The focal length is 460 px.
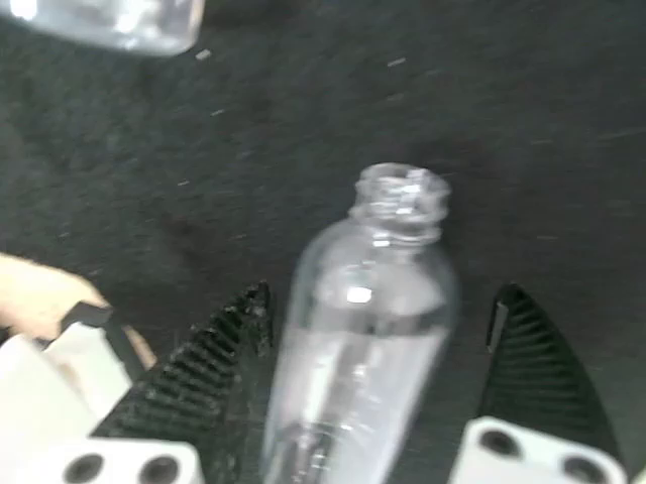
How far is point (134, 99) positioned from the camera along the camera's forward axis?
4.83 inches

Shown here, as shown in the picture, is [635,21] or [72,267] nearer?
[635,21]

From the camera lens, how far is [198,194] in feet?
0.440

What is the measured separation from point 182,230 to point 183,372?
55 millimetres

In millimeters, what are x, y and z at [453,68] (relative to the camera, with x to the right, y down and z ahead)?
(33, -41, 112)

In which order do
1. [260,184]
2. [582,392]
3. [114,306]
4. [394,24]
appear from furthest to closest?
[114,306]
[260,184]
[394,24]
[582,392]

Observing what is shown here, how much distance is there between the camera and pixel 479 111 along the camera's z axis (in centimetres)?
11.6

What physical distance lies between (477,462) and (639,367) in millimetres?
109

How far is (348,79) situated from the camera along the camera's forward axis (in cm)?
11.5

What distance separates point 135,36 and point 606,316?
0.146 meters

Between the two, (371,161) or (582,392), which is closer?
(582,392)

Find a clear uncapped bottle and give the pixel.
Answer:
(363,323)

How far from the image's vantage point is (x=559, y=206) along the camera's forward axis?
125 millimetres

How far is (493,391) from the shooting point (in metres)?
0.089

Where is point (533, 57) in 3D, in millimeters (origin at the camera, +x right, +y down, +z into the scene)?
(51, -42, 109)

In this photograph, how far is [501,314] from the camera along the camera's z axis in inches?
4.42

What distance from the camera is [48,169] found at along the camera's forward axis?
13.5cm

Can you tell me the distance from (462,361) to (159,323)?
0.105 meters
